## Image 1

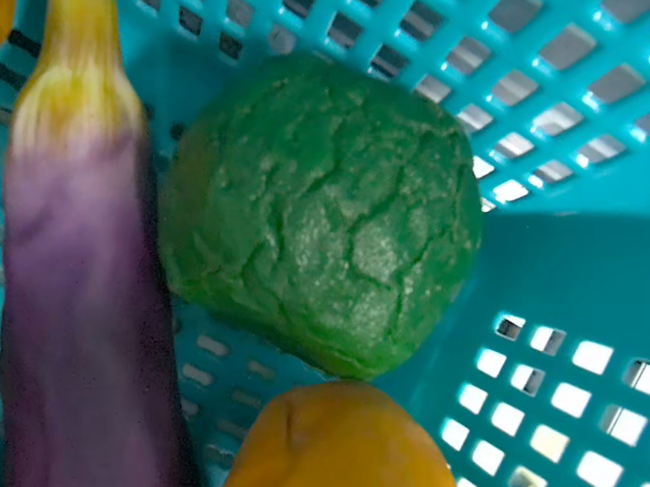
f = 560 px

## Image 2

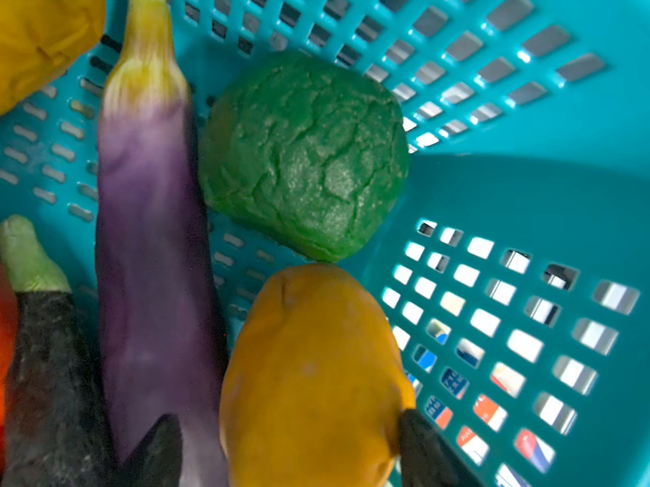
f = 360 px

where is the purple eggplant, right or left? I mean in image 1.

left

